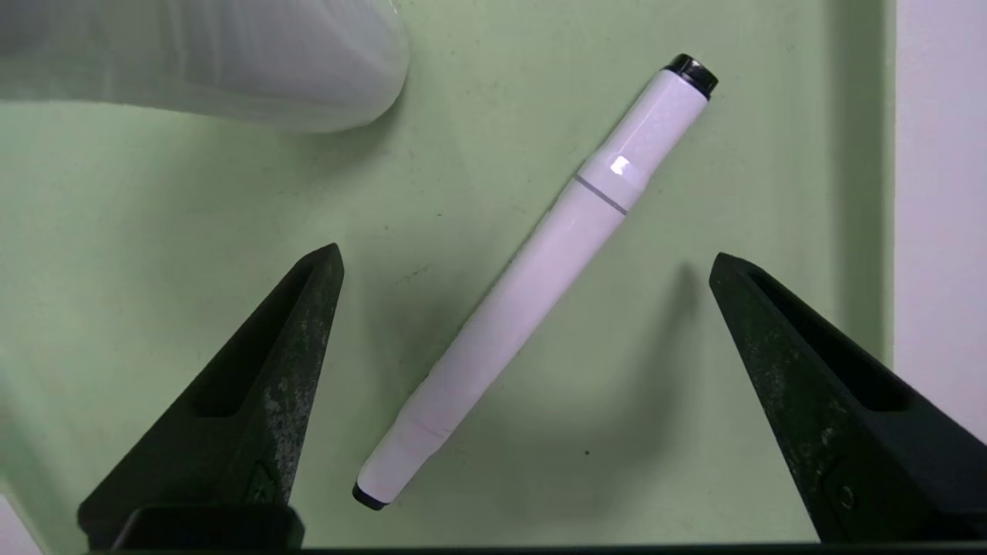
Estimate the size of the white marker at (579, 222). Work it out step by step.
Physical size ~ 15.1 cm
Endpoints: (363, 503), (701, 65)
Apparent size = sqrt((701 - 363)**2 + (503 - 65)**2) = 553 px
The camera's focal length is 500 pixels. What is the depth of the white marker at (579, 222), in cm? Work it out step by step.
Distance = focal length * physical size / apparent size = 500 * 15.1 / 553 = 13.7 cm
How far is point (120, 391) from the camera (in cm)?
16.4
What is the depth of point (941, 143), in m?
0.130
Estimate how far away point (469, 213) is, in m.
0.140
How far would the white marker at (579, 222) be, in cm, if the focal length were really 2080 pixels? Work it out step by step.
Distance = focal length * physical size / apparent size = 2080 * 15.1 / 553 = 56.8 cm
